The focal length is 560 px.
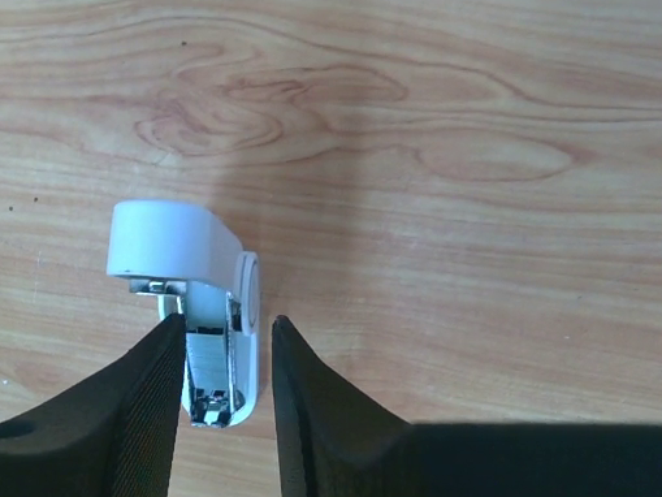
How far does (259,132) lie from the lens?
0.560 ft

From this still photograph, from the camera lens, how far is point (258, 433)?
203 mm

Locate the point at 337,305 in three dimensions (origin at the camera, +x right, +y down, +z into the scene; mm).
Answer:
(1, 19, 187)

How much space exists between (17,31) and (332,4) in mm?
97

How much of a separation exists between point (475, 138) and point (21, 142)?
0.143 m

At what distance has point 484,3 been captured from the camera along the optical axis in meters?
0.160

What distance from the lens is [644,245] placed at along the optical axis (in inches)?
7.11

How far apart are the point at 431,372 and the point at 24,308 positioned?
14.5cm

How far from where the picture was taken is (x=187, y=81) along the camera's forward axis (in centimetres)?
16.6

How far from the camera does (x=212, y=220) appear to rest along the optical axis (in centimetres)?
11.6

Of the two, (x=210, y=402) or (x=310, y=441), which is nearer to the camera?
(x=310, y=441)

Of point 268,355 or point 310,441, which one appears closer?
point 310,441

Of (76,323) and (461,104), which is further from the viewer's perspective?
(76,323)

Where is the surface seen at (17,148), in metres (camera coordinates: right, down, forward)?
(-0.103, -0.033, 0.172)

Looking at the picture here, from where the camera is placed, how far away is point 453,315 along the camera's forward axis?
18.8cm

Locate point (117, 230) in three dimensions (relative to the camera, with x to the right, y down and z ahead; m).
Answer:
(-0.043, -0.004, 0.107)

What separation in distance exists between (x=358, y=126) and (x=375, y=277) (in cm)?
4.8

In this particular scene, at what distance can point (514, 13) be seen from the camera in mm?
161

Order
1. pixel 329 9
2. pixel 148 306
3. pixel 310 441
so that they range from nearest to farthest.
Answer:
1. pixel 310 441
2. pixel 329 9
3. pixel 148 306

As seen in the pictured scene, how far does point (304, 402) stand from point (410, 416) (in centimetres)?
12.1

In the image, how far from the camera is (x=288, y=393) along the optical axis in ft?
0.318

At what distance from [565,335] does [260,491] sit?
12.1 centimetres

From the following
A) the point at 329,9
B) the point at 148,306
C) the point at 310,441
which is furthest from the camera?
the point at 148,306
